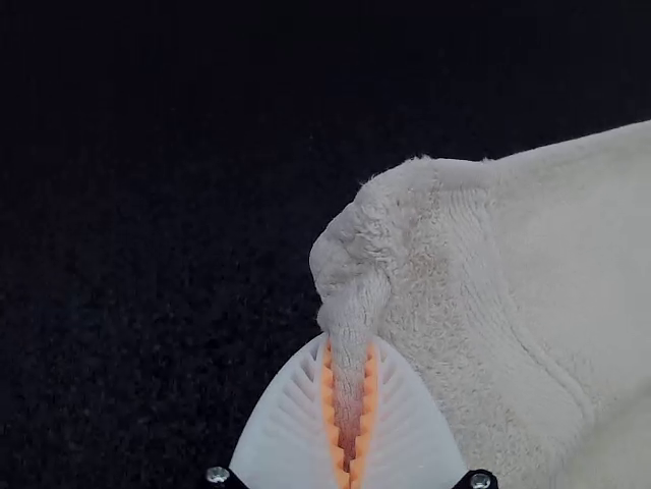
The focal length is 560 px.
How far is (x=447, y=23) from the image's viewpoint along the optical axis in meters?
0.297

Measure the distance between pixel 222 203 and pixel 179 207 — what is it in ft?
0.054

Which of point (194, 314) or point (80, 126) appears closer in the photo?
point (194, 314)

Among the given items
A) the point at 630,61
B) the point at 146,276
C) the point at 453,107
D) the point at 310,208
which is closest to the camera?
the point at 146,276

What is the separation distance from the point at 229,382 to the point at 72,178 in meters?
0.107

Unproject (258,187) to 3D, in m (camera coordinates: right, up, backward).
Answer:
(-0.037, 0.025, -0.211)

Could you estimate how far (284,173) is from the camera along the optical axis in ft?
0.710

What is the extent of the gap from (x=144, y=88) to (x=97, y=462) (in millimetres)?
165

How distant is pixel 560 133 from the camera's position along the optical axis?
262 mm

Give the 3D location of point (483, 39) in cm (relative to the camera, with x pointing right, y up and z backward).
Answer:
(7.5, 12.4, -29.6)

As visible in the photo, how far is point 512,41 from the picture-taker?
0.301m

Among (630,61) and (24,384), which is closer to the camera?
(24,384)

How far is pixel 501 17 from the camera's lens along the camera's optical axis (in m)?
0.315

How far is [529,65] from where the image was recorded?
0.291m

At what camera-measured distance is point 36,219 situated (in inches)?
7.29

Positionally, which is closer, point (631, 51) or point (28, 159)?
point (28, 159)

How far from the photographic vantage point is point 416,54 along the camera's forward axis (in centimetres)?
27.4

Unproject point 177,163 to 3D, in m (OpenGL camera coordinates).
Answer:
(-0.070, 0.036, -0.211)

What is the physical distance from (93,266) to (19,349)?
0.043 metres

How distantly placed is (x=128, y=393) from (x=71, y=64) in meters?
0.173

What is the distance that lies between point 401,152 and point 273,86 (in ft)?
0.218

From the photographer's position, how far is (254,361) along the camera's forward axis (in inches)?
6.86

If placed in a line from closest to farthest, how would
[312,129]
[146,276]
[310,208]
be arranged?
[146,276], [310,208], [312,129]
